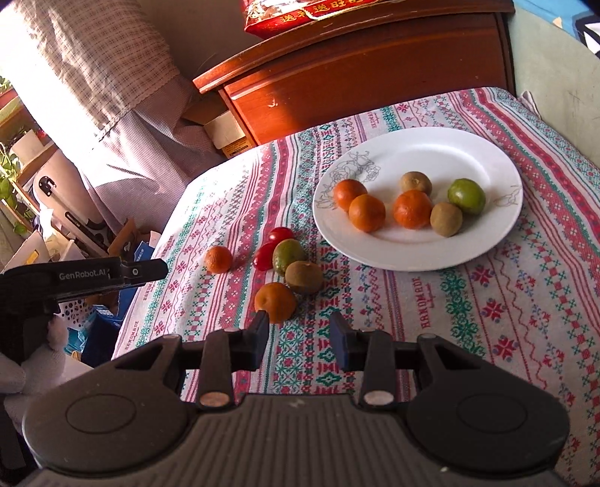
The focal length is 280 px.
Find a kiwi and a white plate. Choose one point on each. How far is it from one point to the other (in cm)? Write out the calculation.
Kiwi: pixel (303, 276), depth ≈ 21.2 cm
White plate: pixel (476, 157), depth ≈ 22.6 cm
Gap across the image ≈ 20.8 cm
Depth gap = 22.6 - 21.2 = 1.4 cm
Total distance = √(gap across the image² + depth gap²) = √(20.8² + 1.4²) = 20.8 cm
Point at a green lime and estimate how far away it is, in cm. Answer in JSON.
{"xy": [466, 196], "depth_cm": 18.3}
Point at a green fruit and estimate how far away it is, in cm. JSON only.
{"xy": [287, 256], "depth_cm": 23.6}
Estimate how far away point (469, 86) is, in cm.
29.7
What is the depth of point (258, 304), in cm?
21.3
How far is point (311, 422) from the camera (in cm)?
5.0
